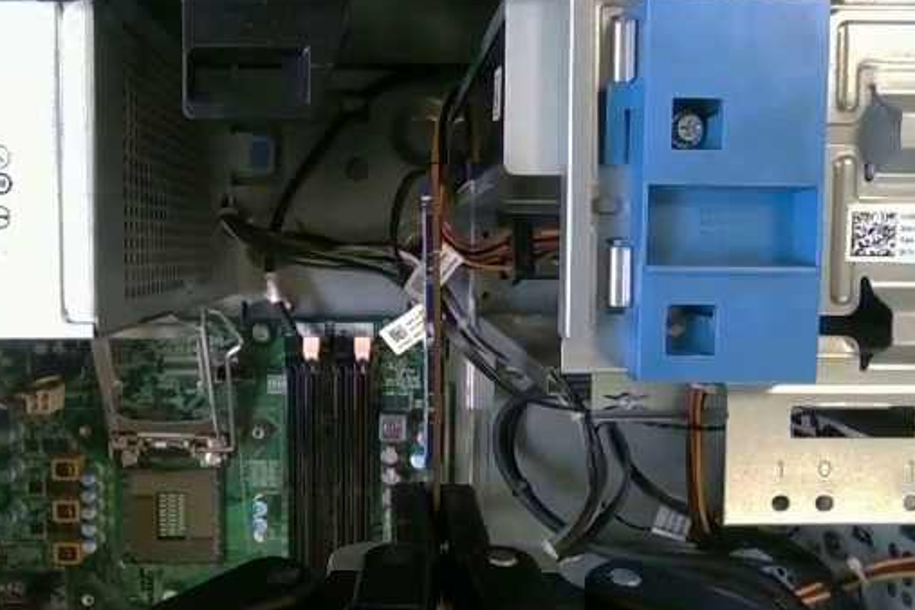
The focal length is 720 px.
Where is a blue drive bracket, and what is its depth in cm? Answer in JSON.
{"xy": [717, 127], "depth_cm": 14.9}
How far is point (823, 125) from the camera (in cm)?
14.8
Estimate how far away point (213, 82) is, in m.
0.162
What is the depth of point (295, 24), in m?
0.158
